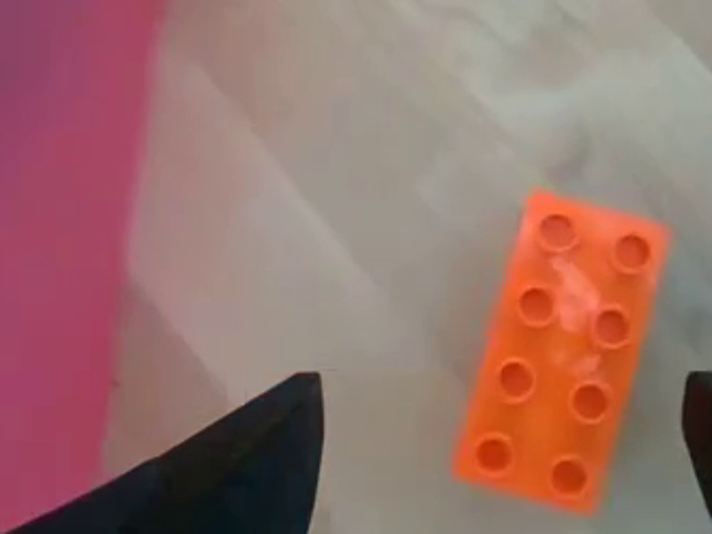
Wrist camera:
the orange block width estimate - 32 mm
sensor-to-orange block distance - 145 mm
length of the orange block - 62 mm
